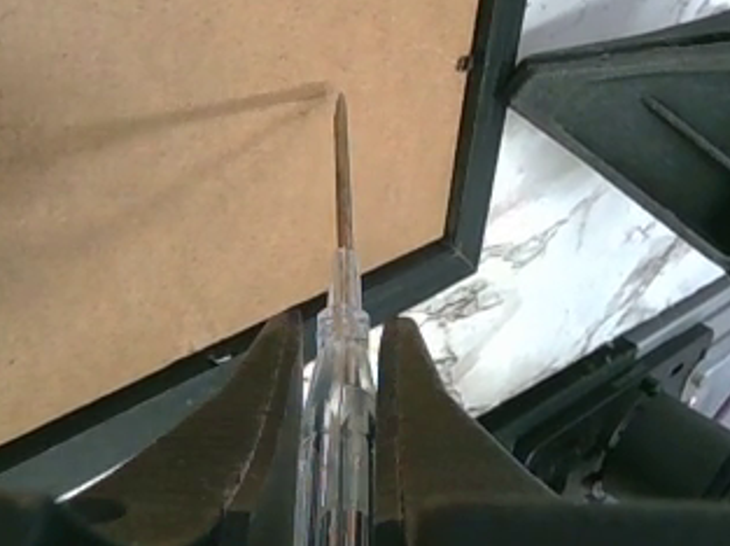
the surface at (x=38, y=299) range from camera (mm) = 176
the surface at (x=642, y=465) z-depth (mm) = 448
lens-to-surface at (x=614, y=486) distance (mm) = 460
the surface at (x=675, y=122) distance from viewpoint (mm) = 246
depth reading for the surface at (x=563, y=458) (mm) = 433
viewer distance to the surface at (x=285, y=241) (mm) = 219
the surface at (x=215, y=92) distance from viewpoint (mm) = 182
